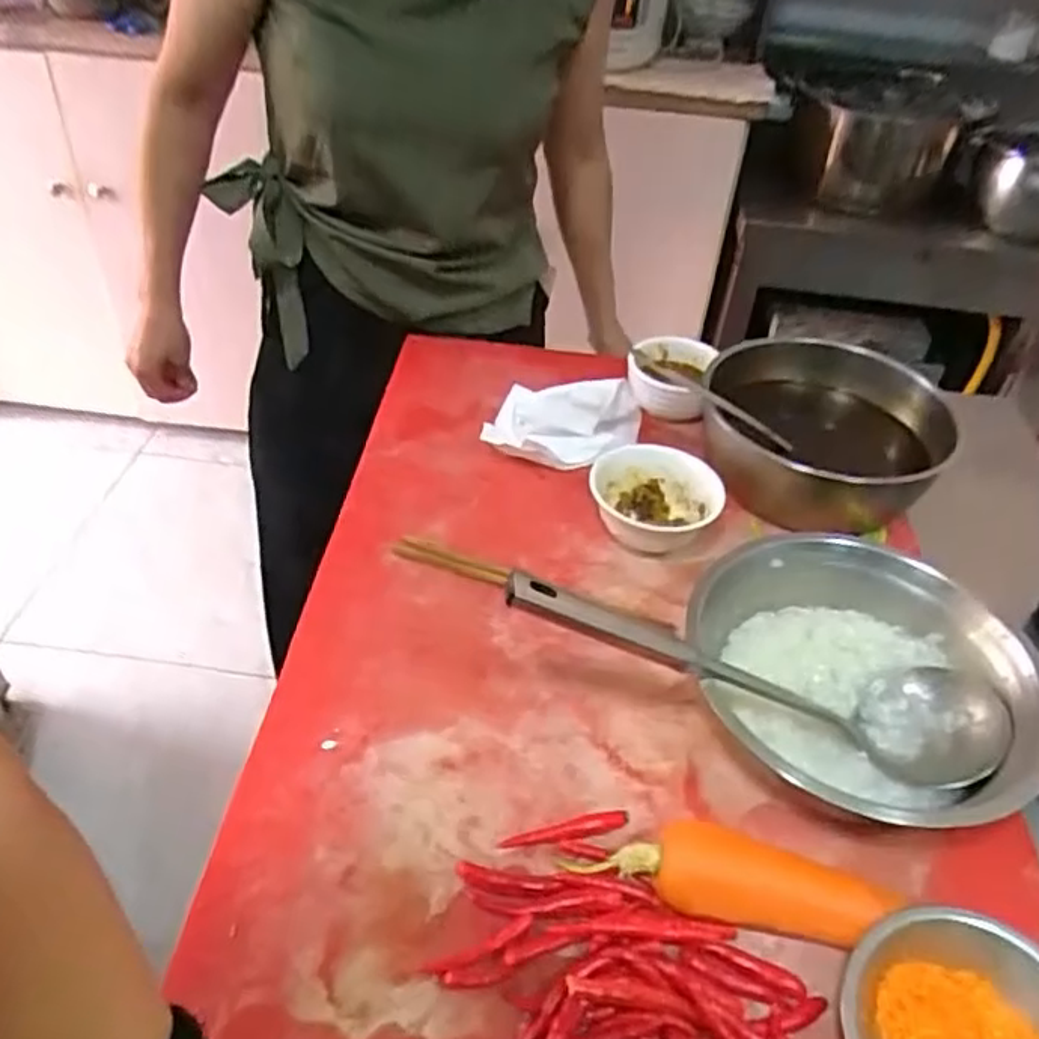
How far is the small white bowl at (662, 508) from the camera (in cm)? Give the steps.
Edges: (590, 494), (726, 494)
Real size ≈ 11.5 cm
Size in pixels = 726 - 590 = 136 px
Focal length ≈ 840 px
Distance = focal length × real size / size in pixels = 840 × 11.5 / 136 = 71.0 cm
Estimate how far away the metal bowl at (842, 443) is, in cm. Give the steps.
Edges: (703, 436), (959, 436)
Real size ≈ 23.9 cm
Size in pixels = 959 - 703 = 256 px
Distance = focal length × real size / size in pixels = 840 × 23.9 / 256 = 78.4 cm
